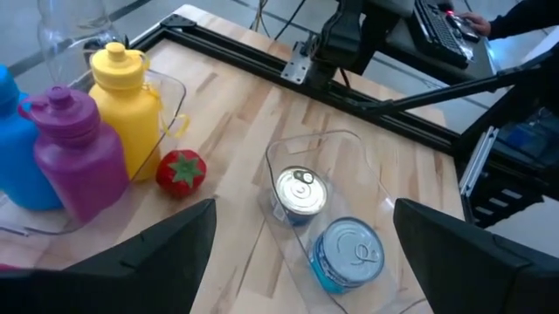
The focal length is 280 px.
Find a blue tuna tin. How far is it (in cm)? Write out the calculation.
Position in the image: (347, 253)
Opposite edges: (312, 270), (378, 237)
Apparent size = sqrt((378 - 312)^2 + (270 - 237)^2) = 74 px
True size ≈ 9.9 cm
Depth = focal length * true size / apparent size = 280 * 9.9 / 74 = 37.5 cm
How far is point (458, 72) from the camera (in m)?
0.841
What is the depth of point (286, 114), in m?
0.592
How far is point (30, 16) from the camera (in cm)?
188.4
